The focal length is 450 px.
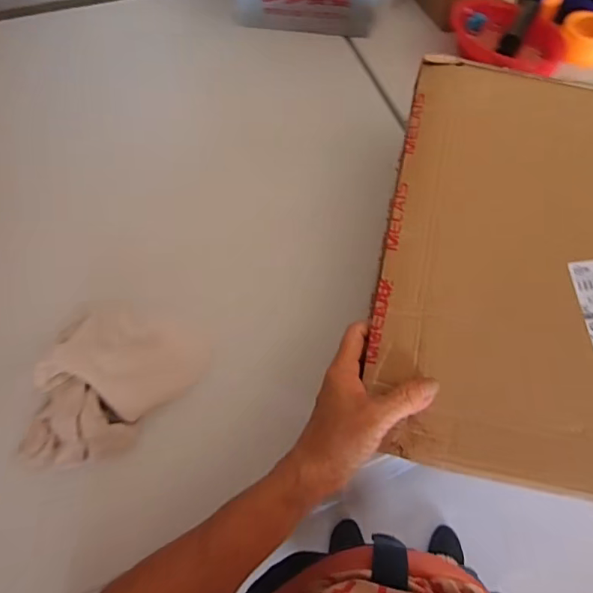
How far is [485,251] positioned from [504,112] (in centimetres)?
14.2

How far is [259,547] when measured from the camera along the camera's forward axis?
341 millimetres

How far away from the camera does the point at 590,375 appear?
35.2 centimetres

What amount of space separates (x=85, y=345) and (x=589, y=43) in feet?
2.384

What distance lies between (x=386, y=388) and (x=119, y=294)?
0.334 metres

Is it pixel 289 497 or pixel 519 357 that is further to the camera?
pixel 519 357

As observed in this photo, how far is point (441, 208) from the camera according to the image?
1.292 ft

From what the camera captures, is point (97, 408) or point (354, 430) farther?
point (97, 408)

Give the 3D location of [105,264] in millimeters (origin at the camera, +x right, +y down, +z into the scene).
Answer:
(-212, -42, 549)

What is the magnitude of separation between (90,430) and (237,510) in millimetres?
151

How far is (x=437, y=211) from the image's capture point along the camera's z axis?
39.3 cm

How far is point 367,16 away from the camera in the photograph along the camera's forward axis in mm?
583

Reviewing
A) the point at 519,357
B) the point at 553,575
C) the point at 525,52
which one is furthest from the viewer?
the point at 553,575

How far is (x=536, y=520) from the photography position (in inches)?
45.08

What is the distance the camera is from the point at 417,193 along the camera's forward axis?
15.68 inches

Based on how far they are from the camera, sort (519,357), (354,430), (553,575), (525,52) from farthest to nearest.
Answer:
1. (553,575)
2. (525,52)
3. (519,357)
4. (354,430)

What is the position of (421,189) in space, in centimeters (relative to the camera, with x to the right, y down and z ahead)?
(11.8, -10.0, 39.8)

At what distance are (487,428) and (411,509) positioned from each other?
110.5cm

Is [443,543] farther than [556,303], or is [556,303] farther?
[443,543]

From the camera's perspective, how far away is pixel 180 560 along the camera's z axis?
334 millimetres

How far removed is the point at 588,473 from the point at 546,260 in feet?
0.555

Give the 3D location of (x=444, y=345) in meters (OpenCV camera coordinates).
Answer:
(0.123, 0.039, 0.368)

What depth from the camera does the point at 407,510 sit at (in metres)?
1.330
